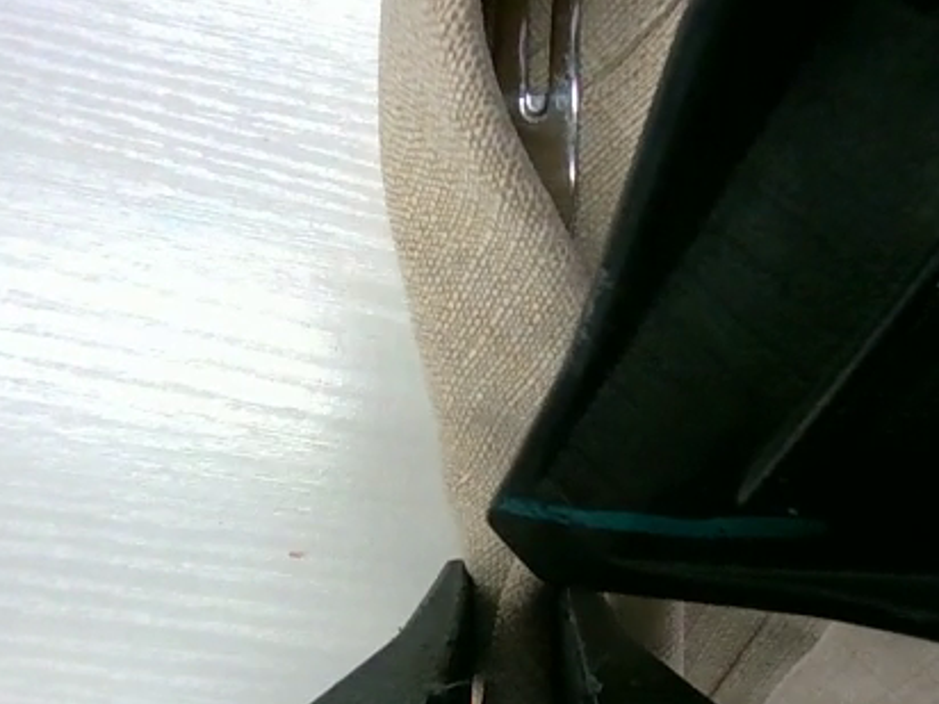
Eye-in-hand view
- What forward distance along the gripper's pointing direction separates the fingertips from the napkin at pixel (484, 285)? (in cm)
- Projected onto the approach axis, the distance from the fingertips to the napkin at pixel (484, 285) comes to 1.7 cm.
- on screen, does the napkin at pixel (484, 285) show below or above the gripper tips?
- In the picture, the napkin at pixel (484, 285) is above the gripper tips.
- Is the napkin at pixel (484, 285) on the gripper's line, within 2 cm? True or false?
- False.
